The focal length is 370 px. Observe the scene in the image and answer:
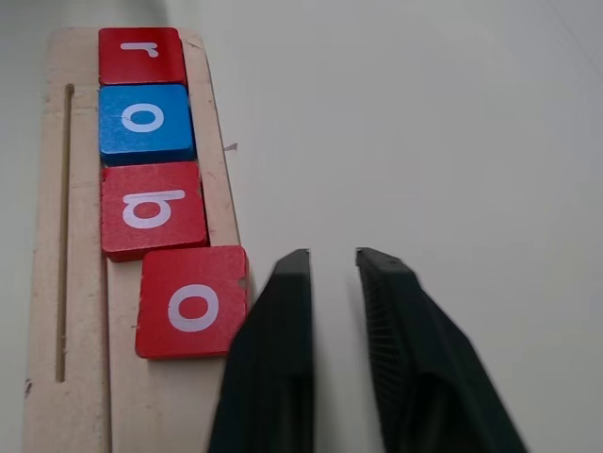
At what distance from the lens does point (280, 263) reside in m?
0.090

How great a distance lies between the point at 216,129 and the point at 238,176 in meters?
0.023

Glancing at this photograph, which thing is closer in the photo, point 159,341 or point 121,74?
point 159,341

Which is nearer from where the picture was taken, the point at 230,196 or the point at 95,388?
the point at 95,388

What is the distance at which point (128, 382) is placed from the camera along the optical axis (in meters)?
0.107

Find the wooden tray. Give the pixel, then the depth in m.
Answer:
(42, 310), 0.111 m

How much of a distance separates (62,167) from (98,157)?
1.2 centimetres

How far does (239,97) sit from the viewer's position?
0.541 ft

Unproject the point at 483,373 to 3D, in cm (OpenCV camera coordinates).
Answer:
(3.2, 2.5, 6.4)

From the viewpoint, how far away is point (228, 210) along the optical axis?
13.7cm

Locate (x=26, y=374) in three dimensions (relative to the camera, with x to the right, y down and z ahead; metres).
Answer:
(-0.077, 0.042, 0.104)

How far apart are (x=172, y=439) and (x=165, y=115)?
109mm

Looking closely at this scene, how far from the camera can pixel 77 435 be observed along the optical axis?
0.324 feet

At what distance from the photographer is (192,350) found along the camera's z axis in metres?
0.103

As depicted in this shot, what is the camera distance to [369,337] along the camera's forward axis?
100 mm

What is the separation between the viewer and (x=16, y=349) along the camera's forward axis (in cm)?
10.8

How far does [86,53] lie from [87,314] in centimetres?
10.9

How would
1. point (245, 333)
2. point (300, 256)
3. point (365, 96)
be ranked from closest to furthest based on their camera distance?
point (245, 333), point (300, 256), point (365, 96)
